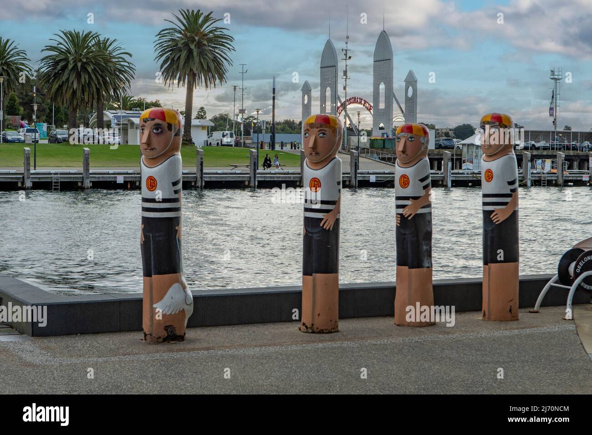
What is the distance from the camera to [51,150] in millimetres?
69562

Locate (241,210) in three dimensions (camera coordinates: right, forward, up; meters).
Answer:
(-2.86, 39.91, 0.35)

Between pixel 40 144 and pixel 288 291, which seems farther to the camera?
pixel 40 144

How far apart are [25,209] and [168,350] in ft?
107

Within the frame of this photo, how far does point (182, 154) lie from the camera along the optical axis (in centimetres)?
7188

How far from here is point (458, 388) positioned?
6488 millimetres

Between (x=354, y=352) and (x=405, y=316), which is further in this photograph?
(x=405, y=316)

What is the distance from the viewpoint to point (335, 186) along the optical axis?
341 inches

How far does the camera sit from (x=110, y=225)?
32.4 m

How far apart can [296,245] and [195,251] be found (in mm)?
3852

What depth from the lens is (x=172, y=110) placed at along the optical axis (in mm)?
8406

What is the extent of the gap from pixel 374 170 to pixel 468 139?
15116 millimetres

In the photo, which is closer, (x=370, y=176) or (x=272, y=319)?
(x=272, y=319)

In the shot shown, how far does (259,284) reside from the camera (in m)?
17.8

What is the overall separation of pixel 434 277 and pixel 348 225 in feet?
51.7

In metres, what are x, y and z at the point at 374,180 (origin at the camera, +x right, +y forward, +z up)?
(6.27, 60.62, 2.93)

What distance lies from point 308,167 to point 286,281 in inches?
384

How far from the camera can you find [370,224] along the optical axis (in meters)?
35.6

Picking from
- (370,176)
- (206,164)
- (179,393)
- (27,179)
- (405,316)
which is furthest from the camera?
(206,164)

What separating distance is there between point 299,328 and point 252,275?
10900mm

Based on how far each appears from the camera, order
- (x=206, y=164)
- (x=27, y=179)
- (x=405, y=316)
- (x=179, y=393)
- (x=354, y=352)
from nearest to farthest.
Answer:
(x=179, y=393) → (x=354, y=352) → (x=405, y=316) → (x=27, y=179) → (x=206, y=164)

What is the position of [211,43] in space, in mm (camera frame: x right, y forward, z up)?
(-8276, 74812, 17159)

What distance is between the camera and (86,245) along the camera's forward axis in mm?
26125
